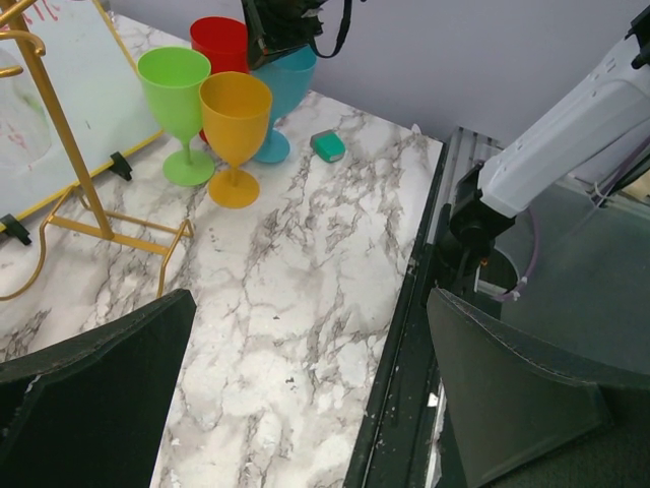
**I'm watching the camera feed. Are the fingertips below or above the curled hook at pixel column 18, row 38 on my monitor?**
Below.

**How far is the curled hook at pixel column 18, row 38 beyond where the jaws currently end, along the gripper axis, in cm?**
~19.7 centimetres.

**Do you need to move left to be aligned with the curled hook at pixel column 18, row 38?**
Yes.

